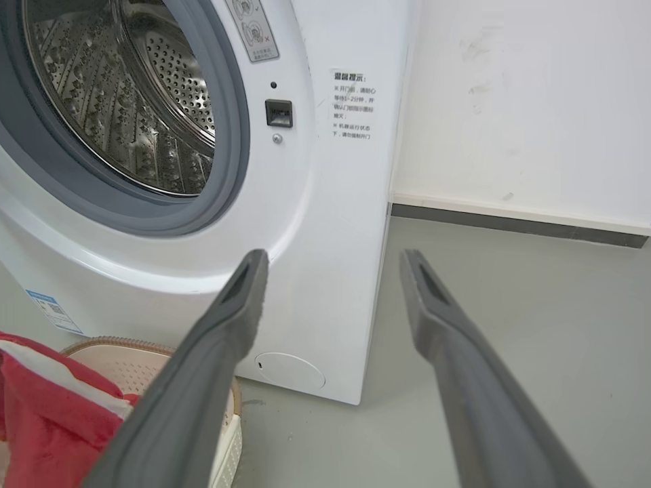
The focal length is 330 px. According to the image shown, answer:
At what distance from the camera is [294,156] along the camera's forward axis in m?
0.30

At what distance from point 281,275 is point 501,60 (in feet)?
2.22

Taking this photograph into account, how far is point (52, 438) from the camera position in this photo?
0.28 metres

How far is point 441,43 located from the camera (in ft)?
2.30

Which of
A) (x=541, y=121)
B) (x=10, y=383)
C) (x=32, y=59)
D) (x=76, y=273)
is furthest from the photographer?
(x=541, y=121)

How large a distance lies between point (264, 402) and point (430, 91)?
29.43 inches

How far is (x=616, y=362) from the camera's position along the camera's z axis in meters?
0.62

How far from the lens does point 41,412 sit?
265mm

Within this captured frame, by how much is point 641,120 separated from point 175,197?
942 mm

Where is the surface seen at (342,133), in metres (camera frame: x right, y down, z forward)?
(0.013, -0.087, 0.259)

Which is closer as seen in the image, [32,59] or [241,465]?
[32,59]

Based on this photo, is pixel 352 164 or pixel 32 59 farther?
pixel 32 59

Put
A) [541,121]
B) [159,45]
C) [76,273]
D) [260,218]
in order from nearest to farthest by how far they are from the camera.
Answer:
[260,218], [76,273], [159,45], [541,121]

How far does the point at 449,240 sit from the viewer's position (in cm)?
90.9

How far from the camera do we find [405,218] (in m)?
0.99

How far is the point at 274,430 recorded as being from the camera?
21.49 inches

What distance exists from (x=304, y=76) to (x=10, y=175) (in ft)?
1.43

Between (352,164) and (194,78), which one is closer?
(352,164)

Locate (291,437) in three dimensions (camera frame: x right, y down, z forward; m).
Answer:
(-0.056, 0.313, 0.538)

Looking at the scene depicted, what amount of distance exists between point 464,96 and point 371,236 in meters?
0.62

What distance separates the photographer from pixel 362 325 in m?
0.41

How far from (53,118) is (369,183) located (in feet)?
1.49

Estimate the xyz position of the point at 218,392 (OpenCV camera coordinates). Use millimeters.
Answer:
(-23, 32, 73)
